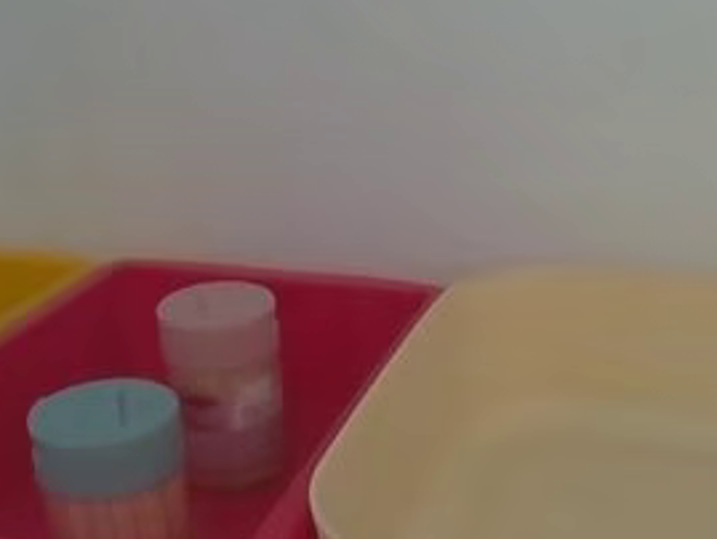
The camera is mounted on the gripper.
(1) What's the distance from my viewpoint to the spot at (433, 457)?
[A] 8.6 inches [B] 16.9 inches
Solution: [B]
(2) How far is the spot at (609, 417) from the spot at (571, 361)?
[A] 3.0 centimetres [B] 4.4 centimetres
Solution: [A]
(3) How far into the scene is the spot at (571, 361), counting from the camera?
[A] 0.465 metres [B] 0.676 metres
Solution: [A]
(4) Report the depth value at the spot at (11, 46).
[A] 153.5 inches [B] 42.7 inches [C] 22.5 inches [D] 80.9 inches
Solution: [C]
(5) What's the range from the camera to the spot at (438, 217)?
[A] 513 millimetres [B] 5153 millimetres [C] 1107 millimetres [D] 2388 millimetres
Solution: [A]
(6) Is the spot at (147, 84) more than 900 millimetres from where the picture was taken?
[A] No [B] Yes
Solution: [A]
